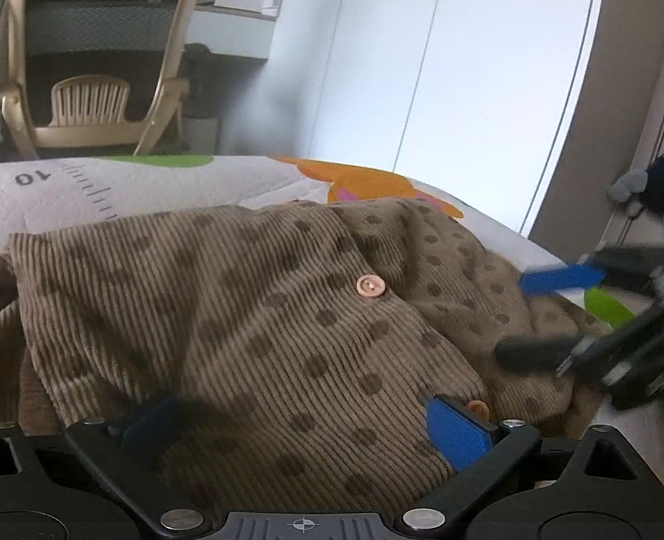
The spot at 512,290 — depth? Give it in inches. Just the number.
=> 9.4
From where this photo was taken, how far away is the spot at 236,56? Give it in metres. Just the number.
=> 1.351
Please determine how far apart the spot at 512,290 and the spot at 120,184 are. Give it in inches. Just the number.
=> 11.1
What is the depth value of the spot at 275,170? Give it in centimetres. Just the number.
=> 37.9
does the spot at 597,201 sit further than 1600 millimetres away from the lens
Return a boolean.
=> False
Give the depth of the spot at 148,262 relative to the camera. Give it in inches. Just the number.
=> 6.1
